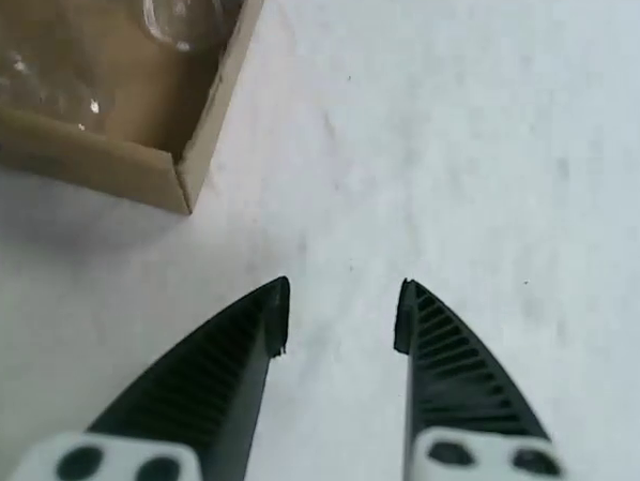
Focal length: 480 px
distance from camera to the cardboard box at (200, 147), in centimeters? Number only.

16.3

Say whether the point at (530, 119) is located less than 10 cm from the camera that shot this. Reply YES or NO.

NO

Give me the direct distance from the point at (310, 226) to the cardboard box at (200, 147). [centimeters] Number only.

5.8

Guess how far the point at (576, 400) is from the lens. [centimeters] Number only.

20.2

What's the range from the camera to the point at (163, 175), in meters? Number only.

0.147

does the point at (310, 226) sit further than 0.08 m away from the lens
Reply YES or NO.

YES

